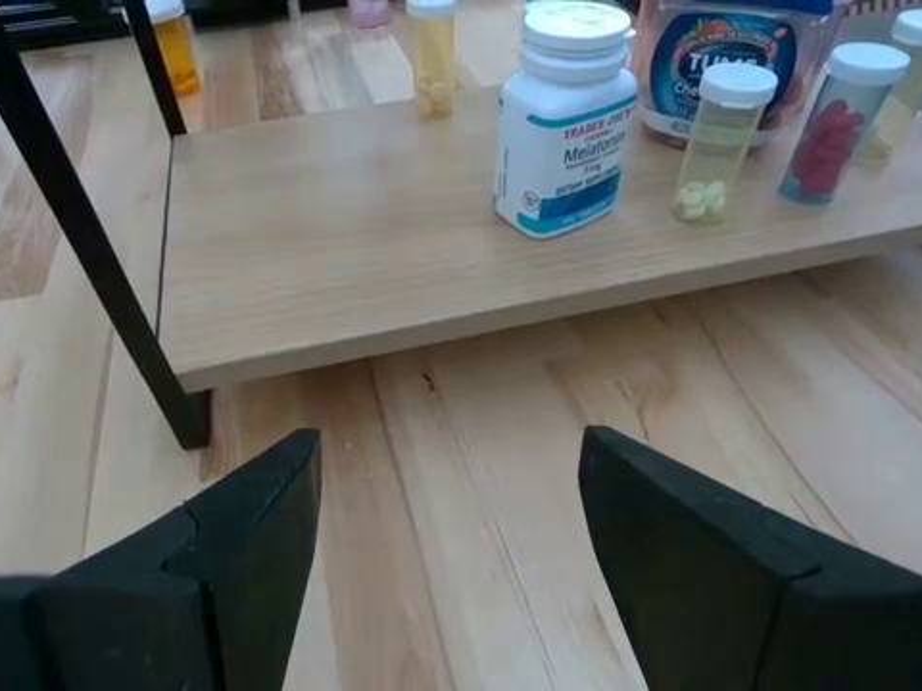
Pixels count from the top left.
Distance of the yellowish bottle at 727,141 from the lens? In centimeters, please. 25.1 cm
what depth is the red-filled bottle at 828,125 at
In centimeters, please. 26.1 cm
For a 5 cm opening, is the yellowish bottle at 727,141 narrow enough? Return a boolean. True
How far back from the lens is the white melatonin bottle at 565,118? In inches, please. 9.3 in
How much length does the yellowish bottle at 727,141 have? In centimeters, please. 6.4 cm
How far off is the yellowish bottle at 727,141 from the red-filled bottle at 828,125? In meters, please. 0.050 m
